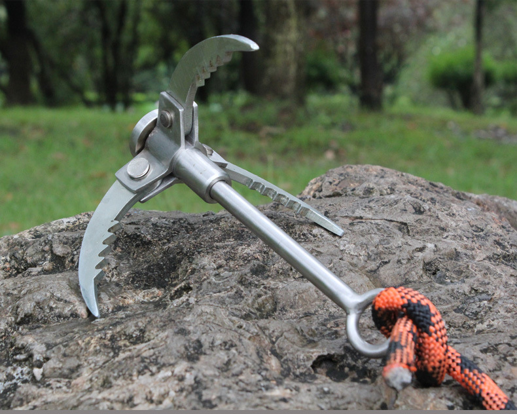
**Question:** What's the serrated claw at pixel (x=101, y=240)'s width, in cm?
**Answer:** 1.6

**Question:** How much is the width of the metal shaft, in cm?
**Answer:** 1.0

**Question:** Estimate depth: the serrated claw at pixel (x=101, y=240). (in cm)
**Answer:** 47.1

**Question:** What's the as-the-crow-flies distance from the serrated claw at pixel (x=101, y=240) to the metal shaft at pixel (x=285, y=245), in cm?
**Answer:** 10.8

